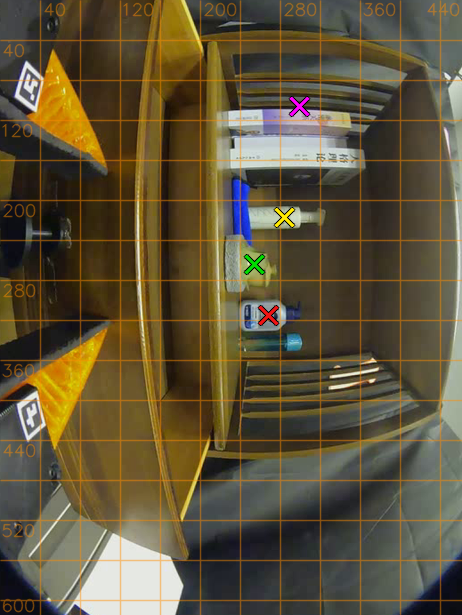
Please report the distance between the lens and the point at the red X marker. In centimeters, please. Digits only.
57.8
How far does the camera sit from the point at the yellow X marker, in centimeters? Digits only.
52.3
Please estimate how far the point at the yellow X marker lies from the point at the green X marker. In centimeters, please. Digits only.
20.3
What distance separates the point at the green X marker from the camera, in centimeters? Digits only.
37.5
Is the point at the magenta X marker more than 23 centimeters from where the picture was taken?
Yes.
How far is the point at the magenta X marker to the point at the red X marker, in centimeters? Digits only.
40.5
